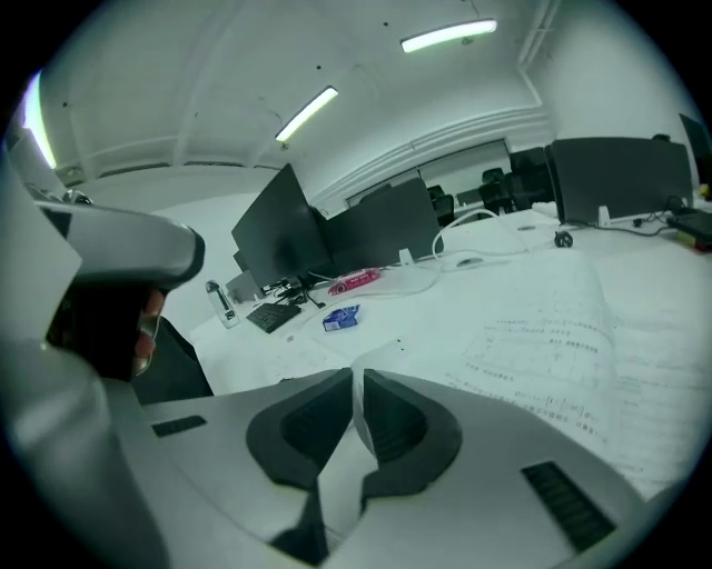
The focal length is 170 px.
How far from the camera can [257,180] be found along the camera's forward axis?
3002mm

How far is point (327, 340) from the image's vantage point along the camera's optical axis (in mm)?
300

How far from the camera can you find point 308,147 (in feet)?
9.974

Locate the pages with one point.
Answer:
(579,332)

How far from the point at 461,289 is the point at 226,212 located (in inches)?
146.69

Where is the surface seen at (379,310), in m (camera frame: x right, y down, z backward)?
(0.041, 0.048, -0.331)

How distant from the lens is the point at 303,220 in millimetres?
519

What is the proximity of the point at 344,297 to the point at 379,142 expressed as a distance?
3.402 m

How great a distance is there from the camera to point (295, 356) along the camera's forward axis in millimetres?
289

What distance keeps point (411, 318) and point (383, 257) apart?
348mm

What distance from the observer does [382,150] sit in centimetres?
260.4

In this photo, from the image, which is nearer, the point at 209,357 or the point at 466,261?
the point at 466,261

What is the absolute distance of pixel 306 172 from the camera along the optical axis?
3445 millimetres

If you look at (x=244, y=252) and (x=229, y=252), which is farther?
(x=229, y=252)

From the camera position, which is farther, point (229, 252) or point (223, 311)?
point (229, 252)

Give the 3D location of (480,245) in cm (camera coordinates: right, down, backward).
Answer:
(38.3, -13.2, -45.9)

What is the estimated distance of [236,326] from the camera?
2.238 feet

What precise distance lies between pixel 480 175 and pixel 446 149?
797mm
